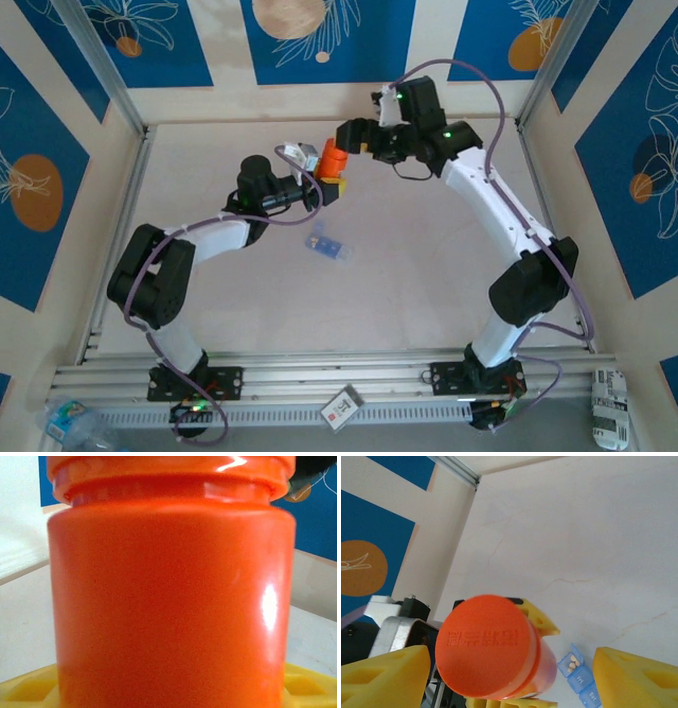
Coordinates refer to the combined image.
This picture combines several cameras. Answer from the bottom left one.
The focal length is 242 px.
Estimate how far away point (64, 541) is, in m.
0.051
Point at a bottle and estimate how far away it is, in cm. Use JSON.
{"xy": [171, 612], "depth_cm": 4.8}
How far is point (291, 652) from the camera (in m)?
0.452
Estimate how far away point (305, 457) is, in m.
0.123
